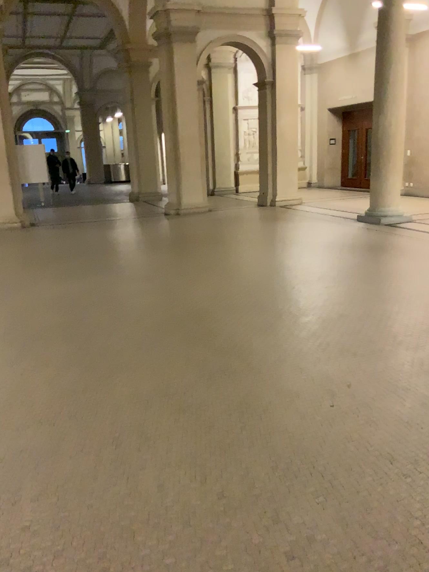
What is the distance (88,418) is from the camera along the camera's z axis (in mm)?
3016

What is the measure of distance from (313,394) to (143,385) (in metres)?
1.11

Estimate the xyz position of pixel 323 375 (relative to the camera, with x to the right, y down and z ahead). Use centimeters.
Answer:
(72, 59, 344)

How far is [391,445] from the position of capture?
2.63 metres

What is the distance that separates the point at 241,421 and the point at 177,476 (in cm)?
59

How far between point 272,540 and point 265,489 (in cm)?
32

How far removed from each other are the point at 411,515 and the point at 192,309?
3048 millimetres

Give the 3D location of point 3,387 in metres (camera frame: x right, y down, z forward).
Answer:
(-1.43, 0.69, 3.48)

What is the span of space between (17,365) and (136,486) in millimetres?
1849

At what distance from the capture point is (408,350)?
377cm

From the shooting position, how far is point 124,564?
6.39 ft

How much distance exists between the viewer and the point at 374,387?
3239mm

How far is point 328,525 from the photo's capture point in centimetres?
210

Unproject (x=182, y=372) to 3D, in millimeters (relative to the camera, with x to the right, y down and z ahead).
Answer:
(-221, 604, 3594)

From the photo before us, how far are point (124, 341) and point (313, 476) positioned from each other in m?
2.21

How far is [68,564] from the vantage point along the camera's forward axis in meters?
1.95

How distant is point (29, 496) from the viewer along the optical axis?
235 cm

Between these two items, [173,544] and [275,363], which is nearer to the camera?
[173,544]

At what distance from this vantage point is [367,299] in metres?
4.91
